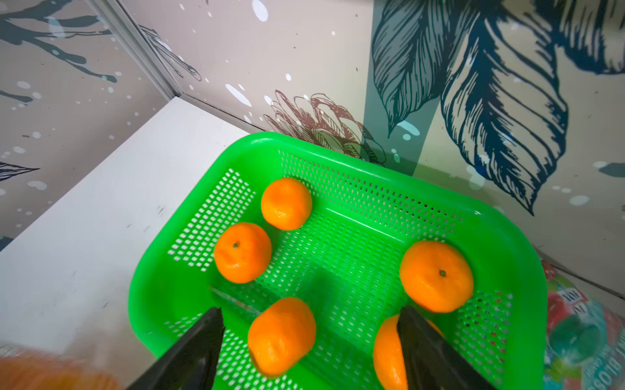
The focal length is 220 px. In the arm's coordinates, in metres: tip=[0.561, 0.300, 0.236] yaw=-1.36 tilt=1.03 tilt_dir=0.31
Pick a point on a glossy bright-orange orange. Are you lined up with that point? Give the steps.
Glossy bright-orange orange: at (244, 244)
Going straight down, the gripper lands at: (337, 331)
Error right in the picture ~ -0.111 m
Error up in the picture ~ 0.087 m
Picture right, in the arm's axes = (cos(yaw), sin(yaw)) = (cos(-1.36), sin(-1.36)) = (0.209, -0.978)
Picture up, in the arm's axes = (-sin(yaw), cos(yaw)) = (0.978, 0.209)
Move = error right * picture right + error up * picture up = -0.111 * (0.209, -0.978) + 0.087 * (0.978, 0.209) = (0.062, 0.127) m
Target = tip + move = (0.561, 0.300) + (0.062, 0.127) = (0.623, 0.427) m
Length of the move = sqrt(0.062**2 + 0.127**2) = 0.141 m
Lined up (within 0.02 m)? 0.141 >= 0.02, so no
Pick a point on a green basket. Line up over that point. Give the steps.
Green basket: at (378, 210)
Going straight down, the gripper lands at: (337, 331)
Error right in the picture ~ 0.065 m
Error up in the picture ~ 0.132 m
Picture right, in the arm's axes = (cos(yaw), sin(yaw)) = (cos(-1.36), sin(-1.36)) = (0.209, -0.978)
Picture up, in the arm's axes = (-sin(yaw), cos(yaw)) = (0.978, 0.209)
Move = error right * picture right + error up * picture up = 0.065 * (0.209, -0.978) + 0.132 * (0.978, 0.209) = (0.143, -0.036) m
Target = tip + move = (0.561, 0.300) + (0.143, -0.036) = (0.704, 0.264) m
Length of the move = sqrt(0.143**2 + (-0.036)**2) = 0.147 m
Already lined up (within 0.02 m)? 0.147 >= 0.02, so no
